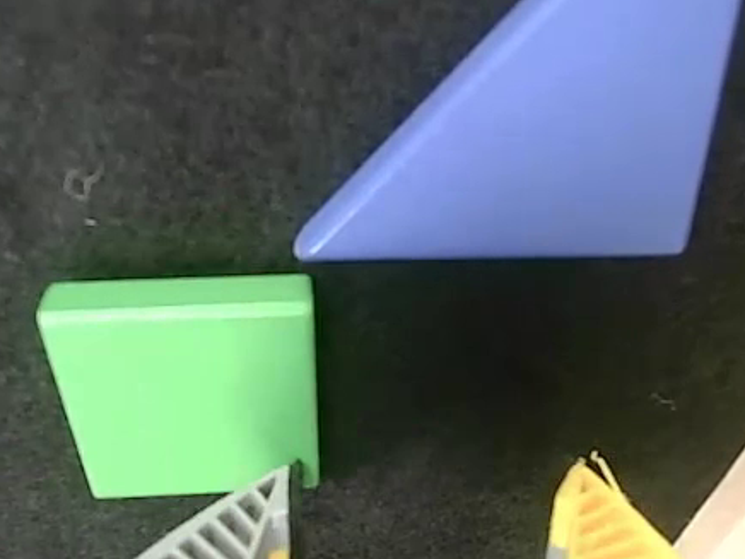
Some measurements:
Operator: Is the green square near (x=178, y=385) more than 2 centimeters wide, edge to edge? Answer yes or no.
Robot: Yes
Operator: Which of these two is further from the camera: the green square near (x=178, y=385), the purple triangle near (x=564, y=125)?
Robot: The green square
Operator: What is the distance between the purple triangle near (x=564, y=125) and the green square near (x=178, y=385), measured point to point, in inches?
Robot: 2.3 inches
